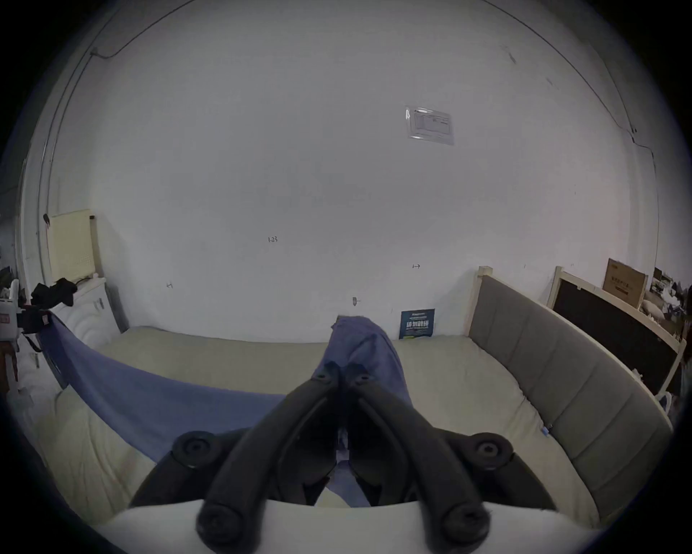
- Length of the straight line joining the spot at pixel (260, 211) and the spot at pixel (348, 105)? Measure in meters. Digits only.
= 0.574
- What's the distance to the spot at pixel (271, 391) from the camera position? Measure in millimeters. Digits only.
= 600
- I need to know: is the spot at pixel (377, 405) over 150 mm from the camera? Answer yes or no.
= No
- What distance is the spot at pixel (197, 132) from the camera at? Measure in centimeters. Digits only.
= 61.7
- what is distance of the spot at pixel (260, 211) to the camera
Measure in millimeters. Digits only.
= 760
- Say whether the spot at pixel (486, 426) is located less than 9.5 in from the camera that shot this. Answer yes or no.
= No
